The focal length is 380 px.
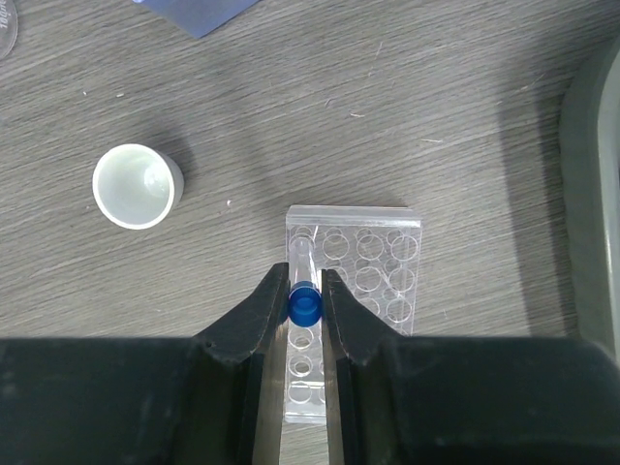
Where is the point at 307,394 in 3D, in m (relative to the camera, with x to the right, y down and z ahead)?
(-0.003, 0.109, 0.254)

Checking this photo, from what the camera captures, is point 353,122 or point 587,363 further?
point 353,122

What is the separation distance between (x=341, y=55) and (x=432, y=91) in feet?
0.188

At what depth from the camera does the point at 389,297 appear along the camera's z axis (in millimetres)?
253

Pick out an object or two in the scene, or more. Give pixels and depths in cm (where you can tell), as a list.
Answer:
- blue-capped tube [304, 303]: 13.8 cm
- clear tube rack [368, 281]

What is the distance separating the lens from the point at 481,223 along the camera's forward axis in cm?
23.9

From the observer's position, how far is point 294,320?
139 millimetres

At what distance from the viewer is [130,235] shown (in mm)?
248

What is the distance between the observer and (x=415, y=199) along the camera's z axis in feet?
0.776

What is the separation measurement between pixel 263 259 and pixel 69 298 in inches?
5.49

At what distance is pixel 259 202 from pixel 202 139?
0.169 ft

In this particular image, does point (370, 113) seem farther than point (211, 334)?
Yes

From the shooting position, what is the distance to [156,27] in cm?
21.9

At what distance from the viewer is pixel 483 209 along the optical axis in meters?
0.237

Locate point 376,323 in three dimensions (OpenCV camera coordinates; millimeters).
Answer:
(15, 22, 90)

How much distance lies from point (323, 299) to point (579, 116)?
0.163 m

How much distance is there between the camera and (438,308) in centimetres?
25.3
